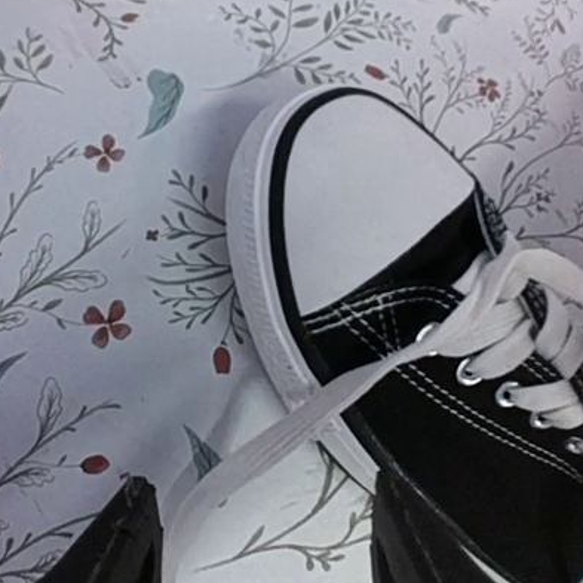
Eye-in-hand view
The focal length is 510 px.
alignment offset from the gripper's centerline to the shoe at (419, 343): 4 centimetres right / 1 centimetre up
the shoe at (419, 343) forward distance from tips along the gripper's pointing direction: 4 centimetres
